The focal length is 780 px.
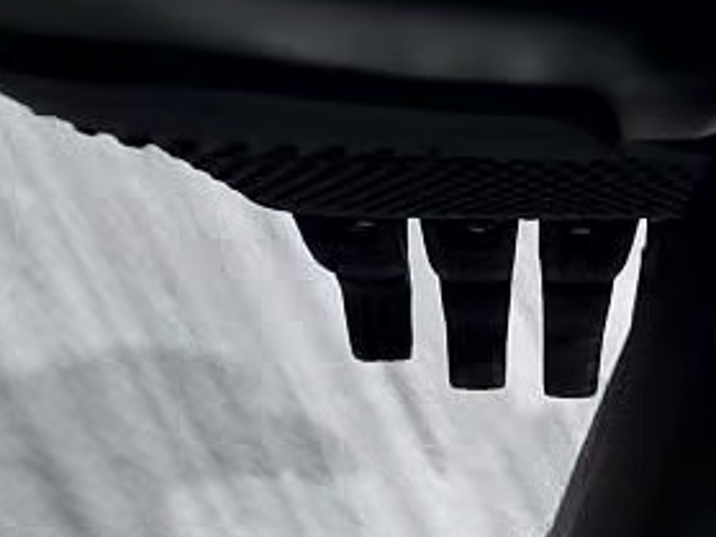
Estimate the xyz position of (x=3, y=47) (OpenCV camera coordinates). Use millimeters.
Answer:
(-24, -15, 65)

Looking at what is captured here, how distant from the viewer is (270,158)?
75 mm

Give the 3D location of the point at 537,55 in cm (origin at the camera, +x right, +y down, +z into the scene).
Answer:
(1.3, -1.5, 5.5)

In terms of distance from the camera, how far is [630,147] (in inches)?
2.38

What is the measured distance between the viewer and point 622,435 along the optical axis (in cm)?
6.8

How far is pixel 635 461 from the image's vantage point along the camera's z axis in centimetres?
6.5

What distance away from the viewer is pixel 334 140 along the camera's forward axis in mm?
70

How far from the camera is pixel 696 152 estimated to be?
60 mm

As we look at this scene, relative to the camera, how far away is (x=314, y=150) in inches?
2.85

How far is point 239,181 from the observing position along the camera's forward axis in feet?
0.274

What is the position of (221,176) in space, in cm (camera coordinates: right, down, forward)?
(-1.3, -0.9, 8.2)

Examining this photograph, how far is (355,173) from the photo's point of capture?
3.02 inches
